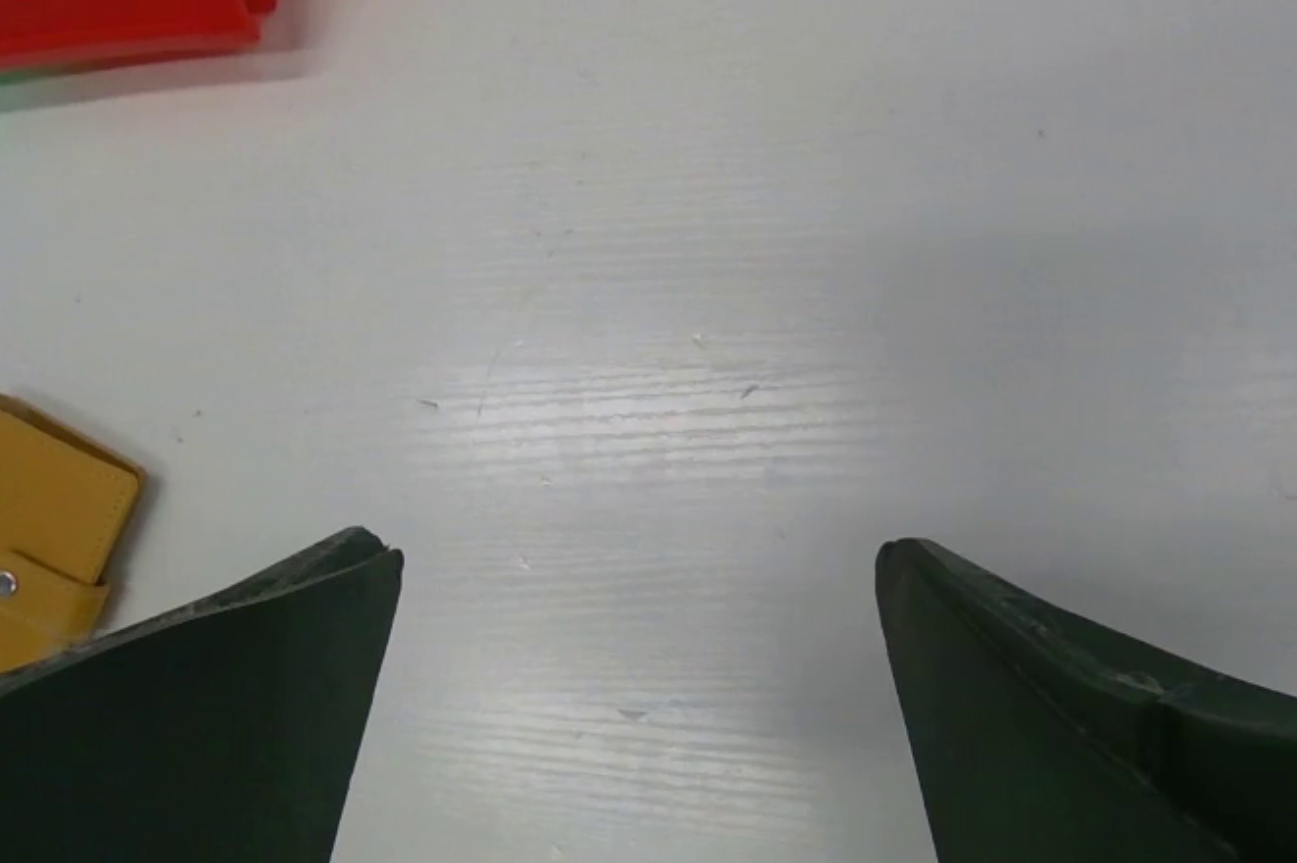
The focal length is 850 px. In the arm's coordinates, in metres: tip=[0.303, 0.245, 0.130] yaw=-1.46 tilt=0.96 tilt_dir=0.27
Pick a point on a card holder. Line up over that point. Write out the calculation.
Card holder: at (2, 589)
Going straight down, the gripper lands at: (718, 539)
Gap right in the picture ≈ -0.247 m
Gap up in the picture ≈ -0.021 m
Picture right, in the arm's axes = (cos(yaw), sin(yaw)) = (cos(-1.46), sin(-1.46)) = (0.111, -0.994)
Picture up, in the arm's axes = (-sin(yaw), cos(yaw)) = (0.994, 0.111)
Move = gap right × picture right + gap up × picture up = -0.247 × (0.111, -0.994) + (-0.021) × (0.994, 0.111) = (-0.048, 0.243) m
New position = tip + move = (0.303, 0.245) + (-0.048, 0.243) = (0.255, 0.488) m
Length of the move = √((-0.048)² + 0.243²) = 0.248 m
Lined up before the move (within 0.02 m)? 0.248 ≥ 0.02, so no
